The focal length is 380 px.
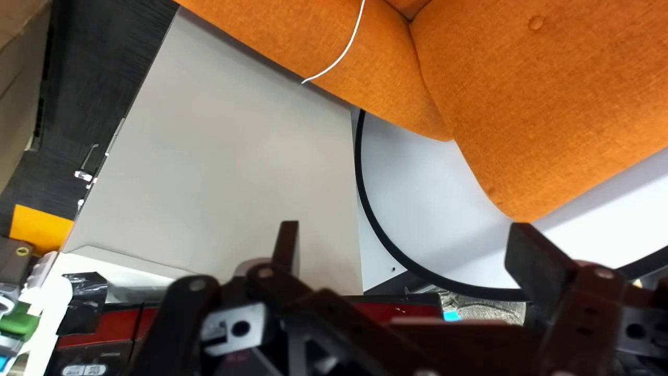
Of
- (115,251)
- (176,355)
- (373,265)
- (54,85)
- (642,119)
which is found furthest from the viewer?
(54,85)

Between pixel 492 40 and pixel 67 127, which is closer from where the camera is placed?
pixel 492 40

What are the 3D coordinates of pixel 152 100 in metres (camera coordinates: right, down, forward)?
(-0.305, -0.150, 0.639)

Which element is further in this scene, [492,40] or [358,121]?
[358,121]

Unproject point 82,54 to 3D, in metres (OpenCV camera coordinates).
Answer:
(-1.007, -0.542, 1.529)

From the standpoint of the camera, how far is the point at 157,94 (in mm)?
655

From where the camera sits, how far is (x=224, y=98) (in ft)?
2.489

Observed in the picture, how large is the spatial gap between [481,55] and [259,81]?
1.590 feet

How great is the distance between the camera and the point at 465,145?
2.729ft

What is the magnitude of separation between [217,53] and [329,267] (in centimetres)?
51.9

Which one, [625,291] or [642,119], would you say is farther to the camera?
[642,119]

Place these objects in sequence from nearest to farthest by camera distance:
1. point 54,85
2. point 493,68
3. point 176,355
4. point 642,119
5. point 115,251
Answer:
point 176,355 → point 115,251 → point 642,119 → point 493,68 → point 54,85

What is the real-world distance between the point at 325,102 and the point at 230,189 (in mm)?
458

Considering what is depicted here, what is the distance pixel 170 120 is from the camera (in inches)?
25.21

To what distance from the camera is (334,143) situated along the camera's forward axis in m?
0.918

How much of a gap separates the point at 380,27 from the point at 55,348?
833mm

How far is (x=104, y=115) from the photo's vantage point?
5.800ft

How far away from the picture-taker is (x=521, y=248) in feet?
0.489

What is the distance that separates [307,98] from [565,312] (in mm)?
913

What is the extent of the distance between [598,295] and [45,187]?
2.685 metres

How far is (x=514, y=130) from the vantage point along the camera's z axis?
2.443ft

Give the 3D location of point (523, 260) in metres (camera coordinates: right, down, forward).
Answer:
(0.073, 0.027, 0.148)

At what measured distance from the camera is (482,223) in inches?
38.27
